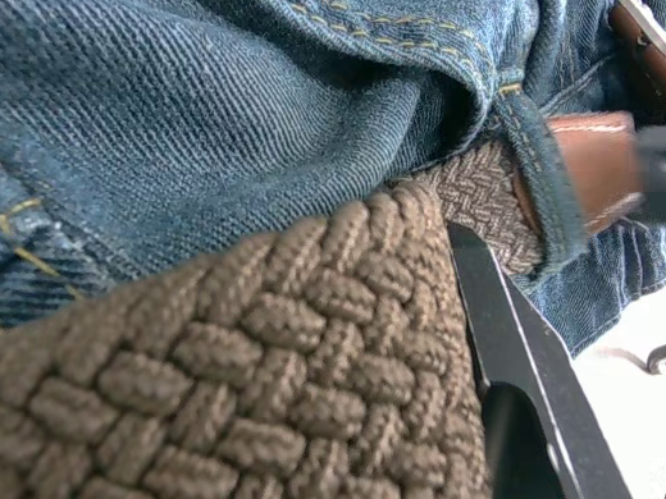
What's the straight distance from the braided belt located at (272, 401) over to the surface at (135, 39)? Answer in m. 0.051 m
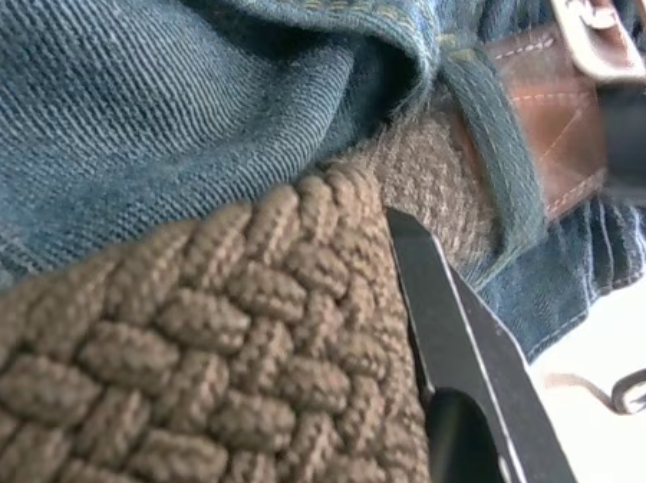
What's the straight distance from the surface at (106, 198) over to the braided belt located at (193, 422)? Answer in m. 0.034 m
